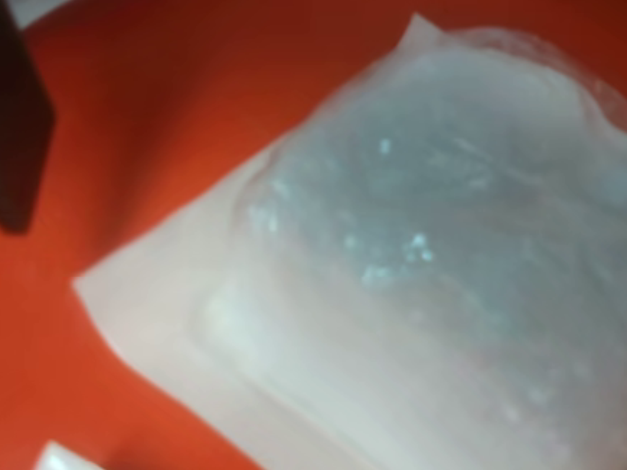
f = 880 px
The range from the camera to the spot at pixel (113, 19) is 14.9 cm.
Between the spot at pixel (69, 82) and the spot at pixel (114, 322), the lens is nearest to the spot at pixel (114, 322).
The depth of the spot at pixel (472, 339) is 11.4 cm.
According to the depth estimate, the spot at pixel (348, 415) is 10.9 cm from the camera.
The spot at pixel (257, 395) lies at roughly 11.0 cm from the camera.
